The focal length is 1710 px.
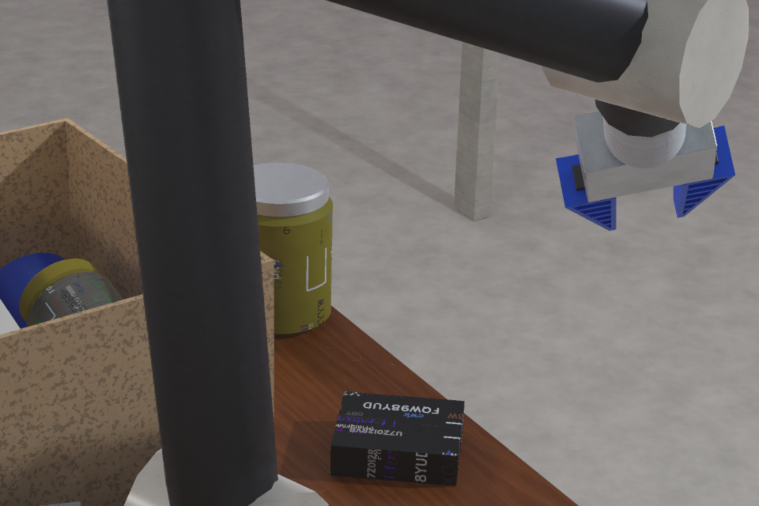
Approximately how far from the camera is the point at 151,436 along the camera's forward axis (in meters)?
1.131

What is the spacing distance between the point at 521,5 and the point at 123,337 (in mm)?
432

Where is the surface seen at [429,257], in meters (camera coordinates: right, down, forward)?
(0.090, 0.008, 3.072)

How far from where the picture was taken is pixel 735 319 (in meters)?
2.890

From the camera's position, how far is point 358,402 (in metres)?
1.253

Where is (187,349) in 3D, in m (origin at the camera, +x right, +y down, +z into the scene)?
(-0.085, 0.043, 0.756)

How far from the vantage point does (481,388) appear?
266.3 centimetres

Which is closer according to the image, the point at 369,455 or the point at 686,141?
the point at 686,141

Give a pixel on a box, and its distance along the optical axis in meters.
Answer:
(398, 438), 1.210 meters

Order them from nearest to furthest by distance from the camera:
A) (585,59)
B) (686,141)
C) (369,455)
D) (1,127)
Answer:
(585,59) → (686,141) → (369,455) → (1,127)

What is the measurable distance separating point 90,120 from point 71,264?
8.076 ft

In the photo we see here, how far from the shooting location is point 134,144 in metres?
0.714

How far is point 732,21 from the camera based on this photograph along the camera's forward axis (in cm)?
82.0

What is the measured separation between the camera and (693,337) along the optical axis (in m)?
2.831

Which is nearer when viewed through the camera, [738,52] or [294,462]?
[738,52]

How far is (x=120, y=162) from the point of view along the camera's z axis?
1283mm

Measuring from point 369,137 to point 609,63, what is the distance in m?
2.781

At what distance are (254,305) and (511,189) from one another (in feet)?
8.578
